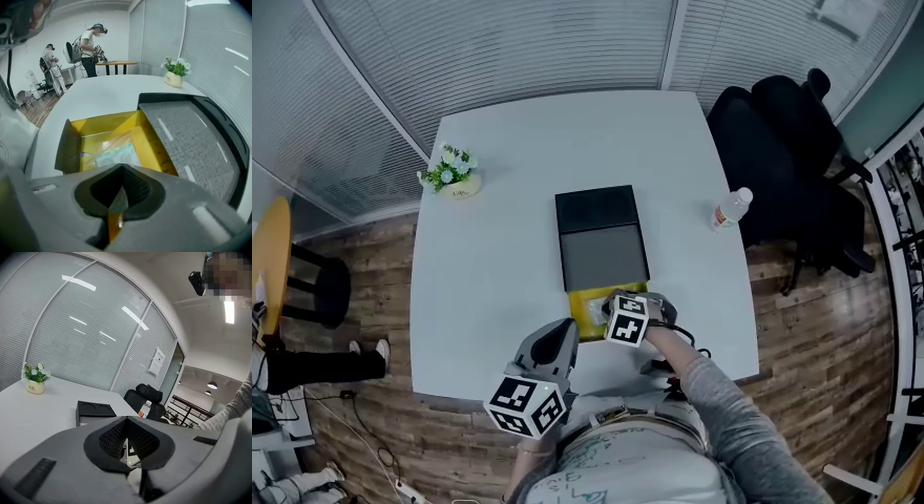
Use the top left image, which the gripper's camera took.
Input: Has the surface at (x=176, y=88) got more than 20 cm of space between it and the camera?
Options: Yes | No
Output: Yes
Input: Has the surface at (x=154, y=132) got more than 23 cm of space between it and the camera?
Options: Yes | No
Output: No
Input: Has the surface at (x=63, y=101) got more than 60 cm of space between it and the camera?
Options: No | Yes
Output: No
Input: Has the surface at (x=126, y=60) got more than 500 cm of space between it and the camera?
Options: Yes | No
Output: No
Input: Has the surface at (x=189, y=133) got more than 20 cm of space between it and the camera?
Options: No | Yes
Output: No
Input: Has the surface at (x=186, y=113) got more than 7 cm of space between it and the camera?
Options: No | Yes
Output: Yes
